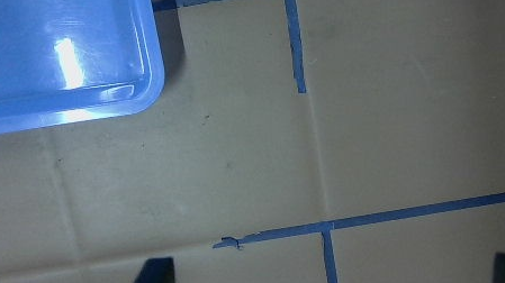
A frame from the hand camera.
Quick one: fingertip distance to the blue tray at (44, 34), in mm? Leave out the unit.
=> 402
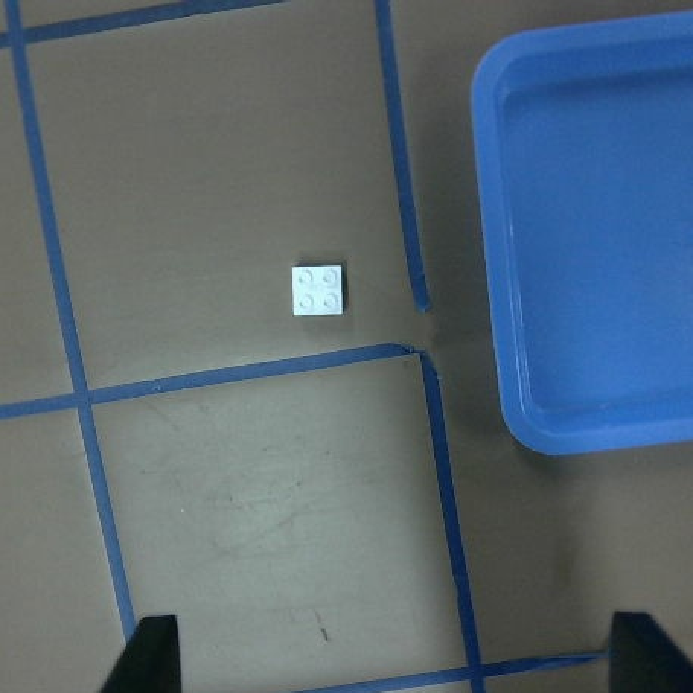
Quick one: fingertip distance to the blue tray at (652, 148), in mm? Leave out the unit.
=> 402
